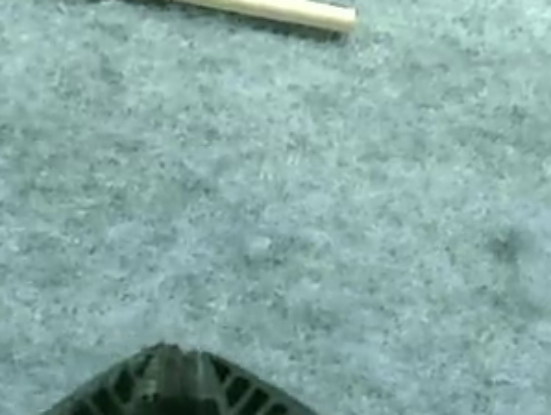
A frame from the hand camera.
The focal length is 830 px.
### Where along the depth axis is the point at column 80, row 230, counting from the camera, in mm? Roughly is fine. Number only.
166

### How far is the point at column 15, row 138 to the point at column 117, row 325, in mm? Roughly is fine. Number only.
44

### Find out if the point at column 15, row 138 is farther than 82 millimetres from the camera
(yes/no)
Yes

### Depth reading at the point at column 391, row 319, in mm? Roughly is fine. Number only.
173

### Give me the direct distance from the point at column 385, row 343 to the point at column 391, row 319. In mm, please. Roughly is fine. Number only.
5

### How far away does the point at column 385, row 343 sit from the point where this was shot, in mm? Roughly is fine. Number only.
171

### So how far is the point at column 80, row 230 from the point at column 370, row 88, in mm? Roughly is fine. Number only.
74

